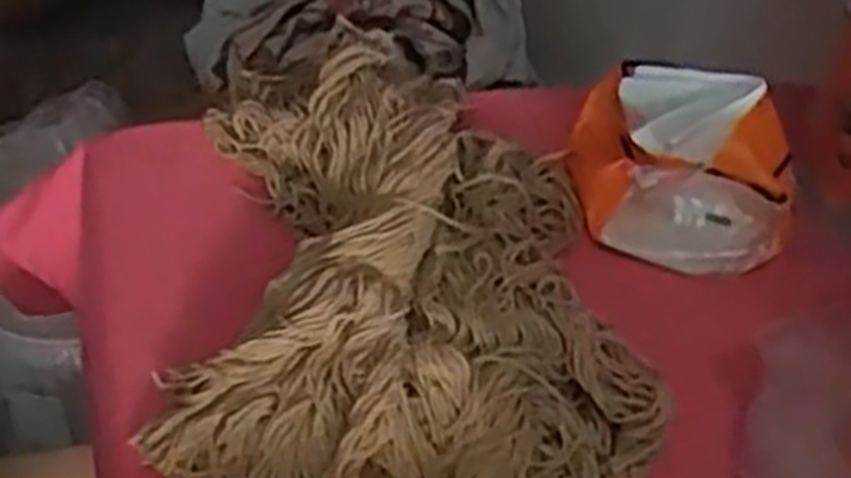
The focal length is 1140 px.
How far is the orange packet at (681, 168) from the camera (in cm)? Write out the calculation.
Edges: (567, 170), (791, 170)
Physical span ≈ 13.3 cm
Span in the image = 791 − 567 = 224 px
Distance = focal length × physical span / span in the image = 1140 × 13.3 / 224 = 67.7 cm
